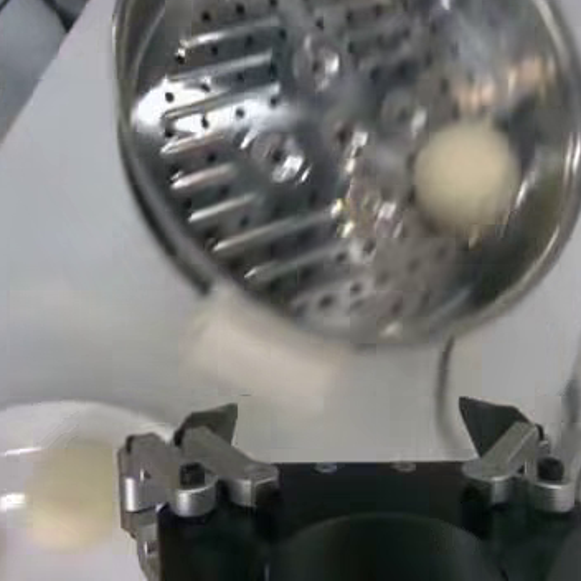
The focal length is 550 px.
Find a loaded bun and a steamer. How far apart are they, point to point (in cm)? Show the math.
Loaded bun: at (464, 172), depth ≈ 36.0 cm
Steamer: at (349, 147), depth ≈ 37.8 cm
Difference in the image plane ≈ 7.9 cm
Depth difference = 37.8 - 36.0 = 1.8 cm
Total distance = √(difference in the image plane² + depth difference²) = √(7.9² + 1.8²) = 8.1 cm
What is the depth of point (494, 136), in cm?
36.9
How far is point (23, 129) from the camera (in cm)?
46.3
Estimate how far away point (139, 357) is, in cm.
46.5
